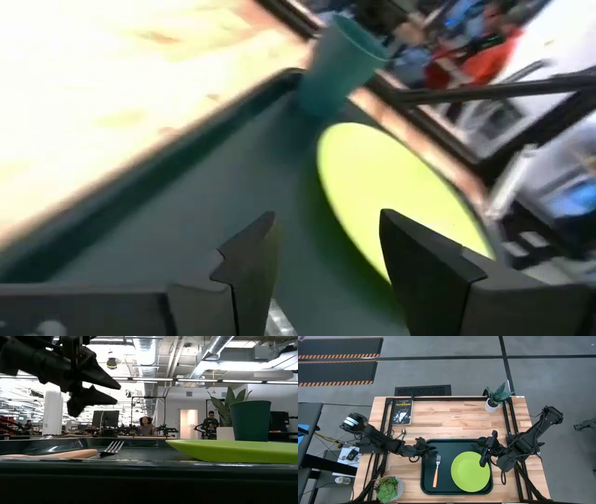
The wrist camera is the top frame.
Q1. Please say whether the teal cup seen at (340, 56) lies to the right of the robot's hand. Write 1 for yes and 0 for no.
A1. 1

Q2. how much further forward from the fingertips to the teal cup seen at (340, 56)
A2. 10.1 inches

